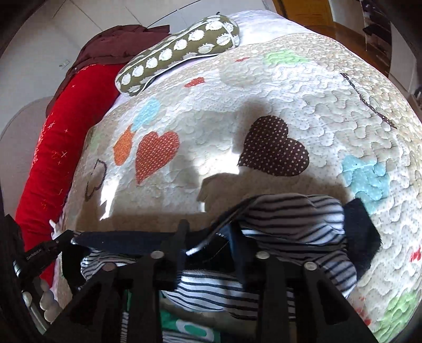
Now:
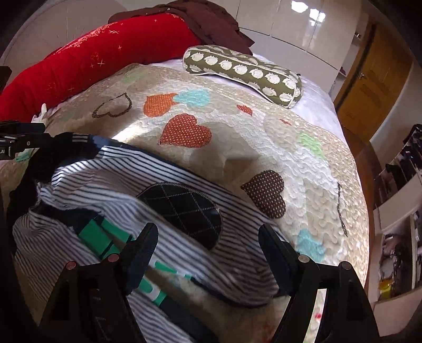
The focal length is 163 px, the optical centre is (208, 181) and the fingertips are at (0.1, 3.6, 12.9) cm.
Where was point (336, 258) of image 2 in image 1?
[403, 166]
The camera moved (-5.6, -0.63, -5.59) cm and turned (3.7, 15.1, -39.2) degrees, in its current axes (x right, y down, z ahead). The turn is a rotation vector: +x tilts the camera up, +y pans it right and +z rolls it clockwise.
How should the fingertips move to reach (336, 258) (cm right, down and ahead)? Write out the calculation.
Same point in image 1: (403, 166)
Lens distortion: too large to triangulate
Estimated depth ~ 16.3 cm
Right of the camera ~ 19.0 cm
Down from the camera ~ 11.4 cm
Offset = (right, down, depth) - fingertips = (19.0, 11.4, 16.3) - (0.1, 3.6, 12.9) = (18.9, 7.8, 3.4) cm
Would the fingertips close on that exact spot? no
